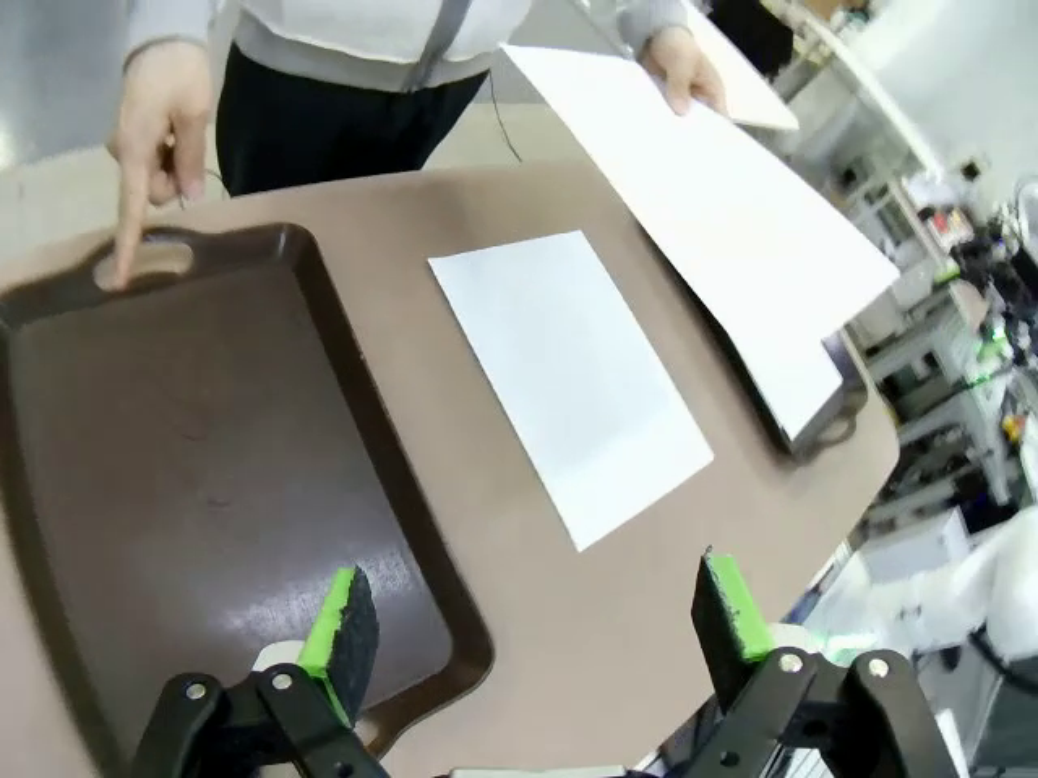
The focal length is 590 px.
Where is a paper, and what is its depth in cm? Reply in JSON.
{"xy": [600, 417], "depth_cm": 55.6}
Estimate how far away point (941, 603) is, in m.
0.65
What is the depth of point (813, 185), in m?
3.44
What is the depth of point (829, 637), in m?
0.77
